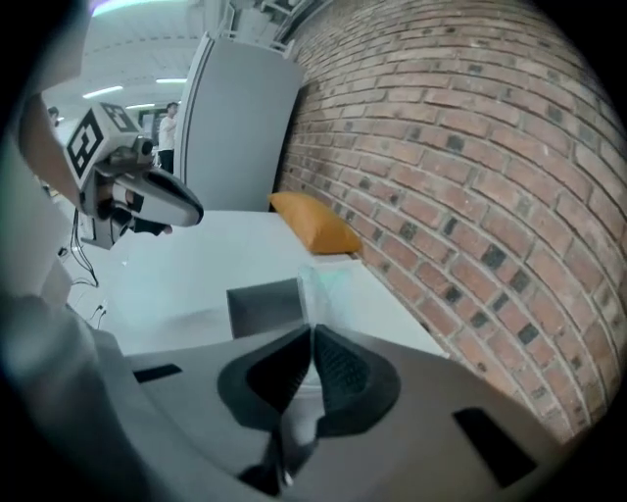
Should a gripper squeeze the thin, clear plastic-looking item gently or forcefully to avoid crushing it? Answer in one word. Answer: Gently
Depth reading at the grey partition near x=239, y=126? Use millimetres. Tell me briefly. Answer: It's about 546 mm away.
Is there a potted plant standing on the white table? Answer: No, there isn't one.
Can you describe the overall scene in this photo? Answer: A fisheye view looks past a gripper's dark jaws at a white table beside a red brick wall. On the table are an orange cushion-like object, a dark grey rectangular item and something clear and plastic-looking. Another gripper-like device with black-and-white square markers is on the left, and a room with ceiling lights is behind.
